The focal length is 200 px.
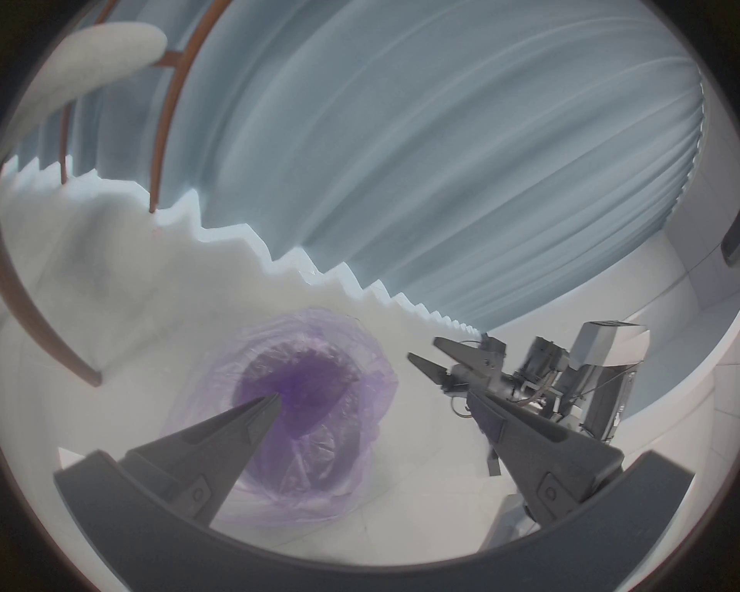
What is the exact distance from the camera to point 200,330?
34.7cm

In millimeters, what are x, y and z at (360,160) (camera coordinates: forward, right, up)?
(342, -17, 264)

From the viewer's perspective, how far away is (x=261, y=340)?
0.726 feet

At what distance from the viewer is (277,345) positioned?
0.236 metres

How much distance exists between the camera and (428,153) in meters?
0.386

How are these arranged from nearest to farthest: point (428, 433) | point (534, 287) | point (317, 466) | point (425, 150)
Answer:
point (317, 466) < point (425, 150) < point (428, 433) < point (534, 287)

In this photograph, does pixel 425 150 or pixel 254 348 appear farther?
pixel 425 150

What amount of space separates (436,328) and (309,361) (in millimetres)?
1107

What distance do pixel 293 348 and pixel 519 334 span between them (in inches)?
92.47

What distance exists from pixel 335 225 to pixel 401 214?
7.67 inches

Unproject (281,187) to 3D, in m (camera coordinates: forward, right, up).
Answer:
(0.431, -0.216, 0.270)

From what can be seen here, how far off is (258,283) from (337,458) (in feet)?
1.528

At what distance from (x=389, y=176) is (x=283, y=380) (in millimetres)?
483

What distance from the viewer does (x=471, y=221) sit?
1.784ft

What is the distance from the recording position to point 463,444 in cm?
87.6

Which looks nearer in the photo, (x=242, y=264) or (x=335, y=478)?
(x=335, y=478)

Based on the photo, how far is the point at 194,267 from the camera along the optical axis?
0.383 meters

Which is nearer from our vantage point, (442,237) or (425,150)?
(425,150)

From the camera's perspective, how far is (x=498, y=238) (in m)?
0.648

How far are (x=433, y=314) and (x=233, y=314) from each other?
1.161 m

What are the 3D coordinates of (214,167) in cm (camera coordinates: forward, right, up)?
(33.3, -35.3, 29.6)

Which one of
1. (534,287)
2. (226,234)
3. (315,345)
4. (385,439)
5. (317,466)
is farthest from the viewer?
(534,287)

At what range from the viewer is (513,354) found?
1.848 m
